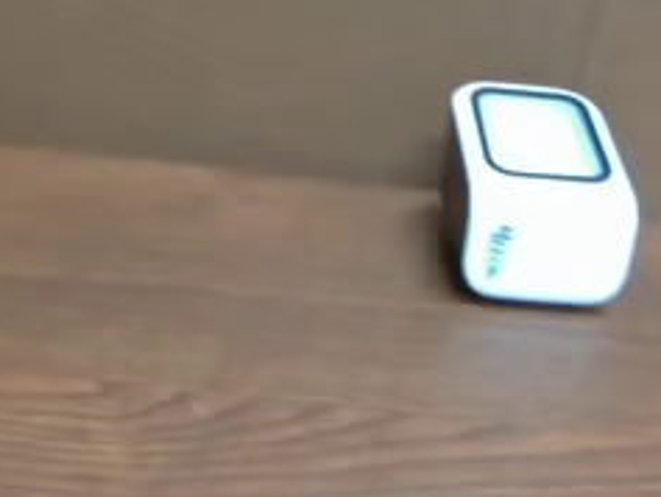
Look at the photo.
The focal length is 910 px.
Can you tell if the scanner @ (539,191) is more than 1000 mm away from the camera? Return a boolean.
false
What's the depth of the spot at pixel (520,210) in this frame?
around 48.4 cm
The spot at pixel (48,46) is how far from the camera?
around 61.0 cm
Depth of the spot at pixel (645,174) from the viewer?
around 64.0 cm
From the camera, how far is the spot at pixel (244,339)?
around 44.2 cm
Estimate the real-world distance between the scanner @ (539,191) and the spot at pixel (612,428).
around 13.3 cm
